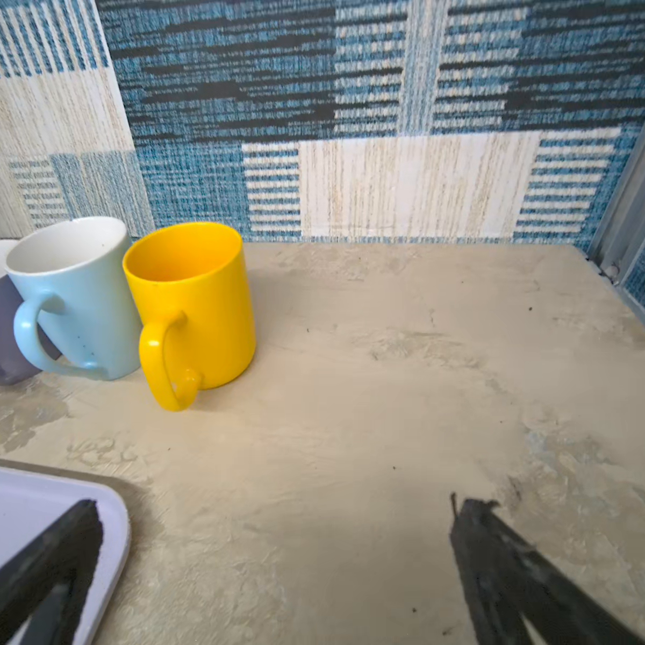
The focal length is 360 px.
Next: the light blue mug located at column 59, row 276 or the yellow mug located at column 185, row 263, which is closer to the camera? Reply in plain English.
The light blue mug located at column 59, row 276 and the yellow mug located at column 185, row 263 differ in depth, and the closer of them is the light blue mug.
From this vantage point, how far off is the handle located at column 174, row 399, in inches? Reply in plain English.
The depth of the handle located at column 174, row 399 is 8.9 inches.
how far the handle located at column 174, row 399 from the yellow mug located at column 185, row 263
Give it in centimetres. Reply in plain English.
As the crow flies, the handle located at column 174, row 399 to the yellow mug located at column 185, row 263 is 11.1 centimetres.
